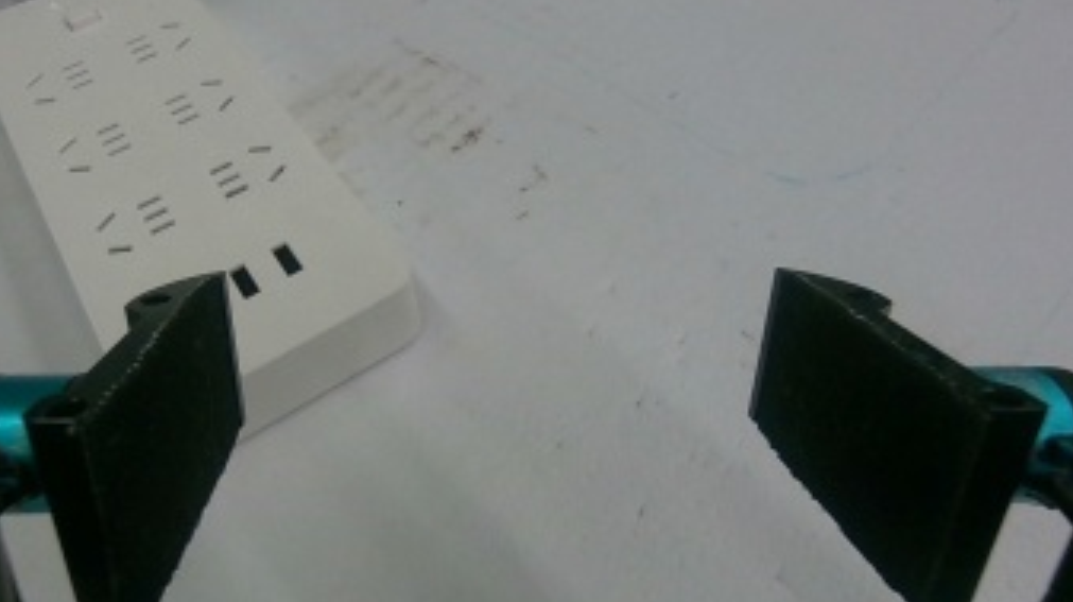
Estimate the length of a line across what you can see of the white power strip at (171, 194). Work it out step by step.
Physical size: about 8.3 cm
Edges: (63, 257), (293, 125)
Size in the image = sqrt((293 - 63)^2 + (257 - 125)^2) = 265 px
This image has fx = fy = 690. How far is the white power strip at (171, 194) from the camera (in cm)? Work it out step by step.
Distance from the camera = focal length * physical size / size in the image = 690 * 8.3 / 265 = 21.6 cm
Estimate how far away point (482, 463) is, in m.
0.199
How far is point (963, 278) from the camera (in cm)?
22.3
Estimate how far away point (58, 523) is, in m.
0.073
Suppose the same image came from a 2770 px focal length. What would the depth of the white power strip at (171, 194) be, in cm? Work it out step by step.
Distance from the camera = focal length * physical size / size in the image = 2770 * 8.3 / 265 = 86.8 cm
